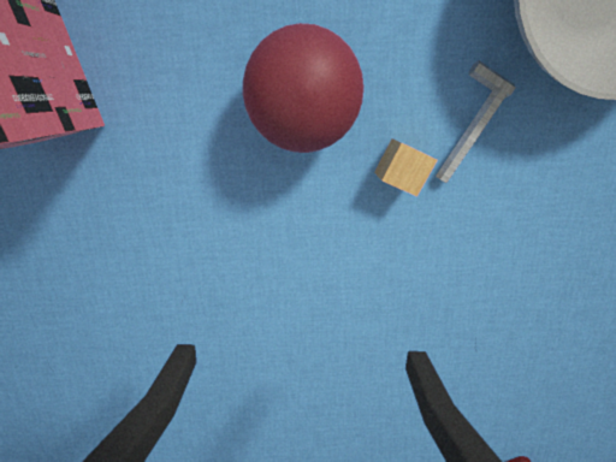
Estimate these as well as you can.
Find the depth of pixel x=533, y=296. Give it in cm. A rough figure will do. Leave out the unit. 30
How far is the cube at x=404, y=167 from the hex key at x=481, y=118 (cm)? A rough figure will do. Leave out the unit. 6
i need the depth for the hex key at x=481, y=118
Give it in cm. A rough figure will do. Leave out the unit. 24
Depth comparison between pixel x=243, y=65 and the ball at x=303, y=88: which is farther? pixel x=243, y=65
